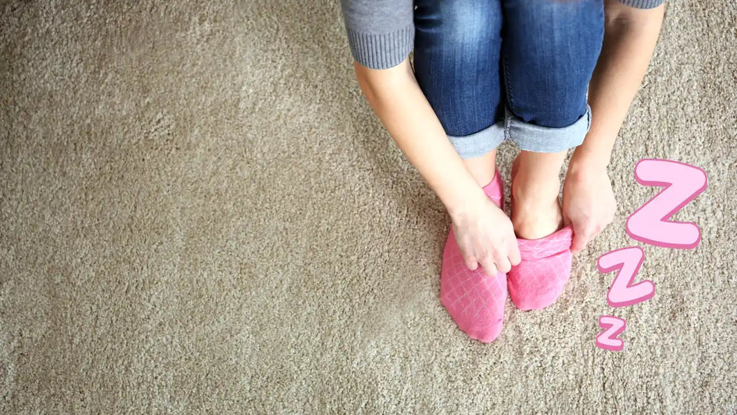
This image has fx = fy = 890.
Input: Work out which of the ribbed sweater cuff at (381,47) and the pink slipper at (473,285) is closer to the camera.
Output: The ribbed sweater cuff
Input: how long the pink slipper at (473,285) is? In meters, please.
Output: Around 0.27m
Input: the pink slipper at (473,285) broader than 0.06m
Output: Yes
